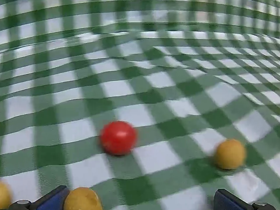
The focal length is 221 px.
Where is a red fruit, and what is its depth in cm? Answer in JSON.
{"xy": [118, 137], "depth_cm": 17.5}
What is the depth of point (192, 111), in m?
0.234
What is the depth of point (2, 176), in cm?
15.3
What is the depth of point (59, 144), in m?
0.186
